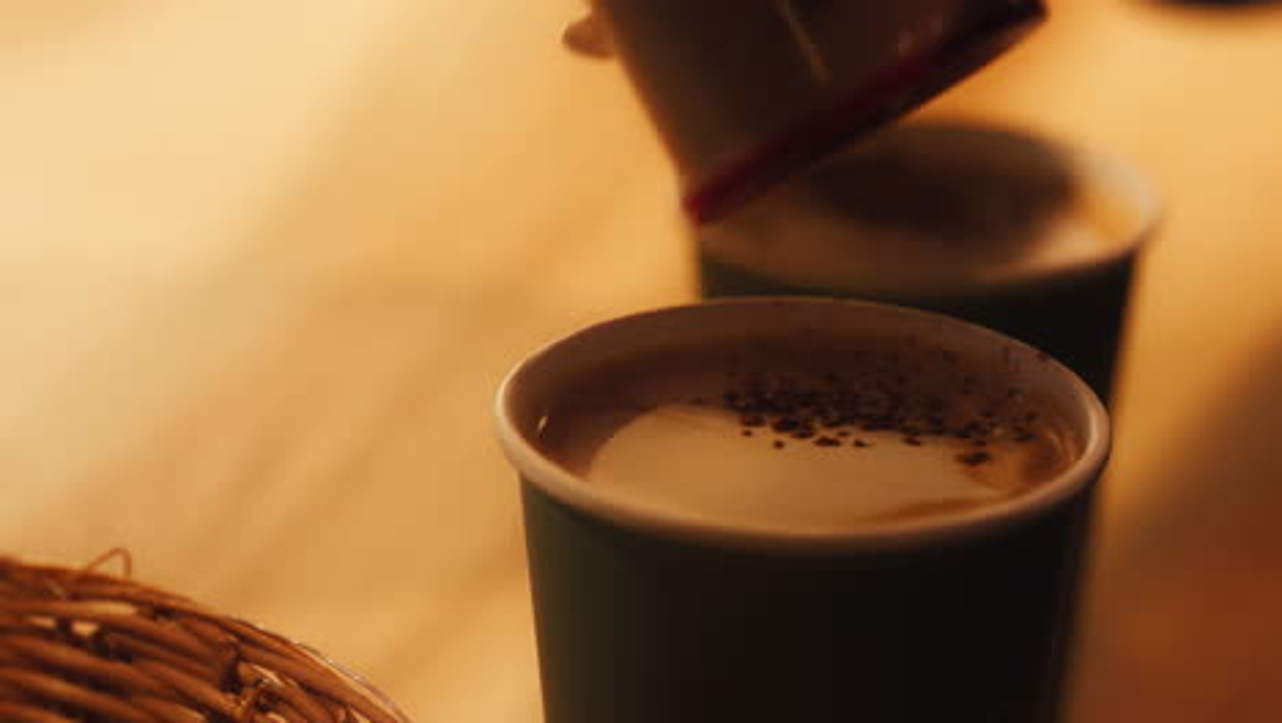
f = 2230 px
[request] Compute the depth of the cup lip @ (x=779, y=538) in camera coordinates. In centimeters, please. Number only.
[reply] 28.5
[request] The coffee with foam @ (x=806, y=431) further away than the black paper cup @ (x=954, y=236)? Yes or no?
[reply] No
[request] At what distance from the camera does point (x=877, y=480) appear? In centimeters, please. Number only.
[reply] 32.7
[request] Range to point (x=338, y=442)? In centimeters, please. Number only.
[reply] 52.8
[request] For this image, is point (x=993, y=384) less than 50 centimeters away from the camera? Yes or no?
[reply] Yes
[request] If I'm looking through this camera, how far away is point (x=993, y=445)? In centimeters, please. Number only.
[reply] 34.1
